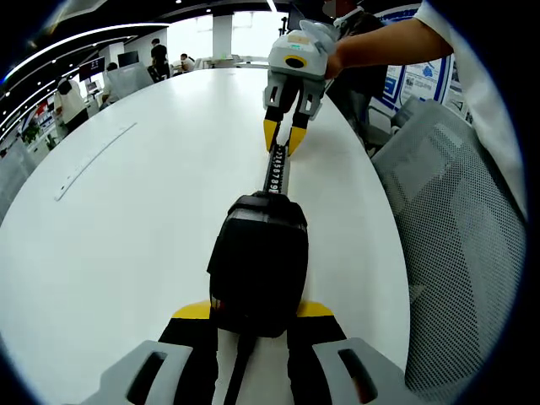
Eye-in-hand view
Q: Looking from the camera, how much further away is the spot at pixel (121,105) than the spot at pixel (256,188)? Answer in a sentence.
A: The offset in depth of the spot at pixel (121,105) relative to the spot at pixel (256,188) is 0.330 metres.
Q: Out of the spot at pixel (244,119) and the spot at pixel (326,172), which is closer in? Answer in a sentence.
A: Depth-wise, of the spot at pixel (244,119) and the spot at pixel (326,172), the nearer is the spot at pixel (326,172).
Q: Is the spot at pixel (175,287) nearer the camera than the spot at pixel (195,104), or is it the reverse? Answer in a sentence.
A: Of the spot at pixel (175,287) and the spot at pixel (195,104), nearest the camera position is the spot at pixel (175,287).
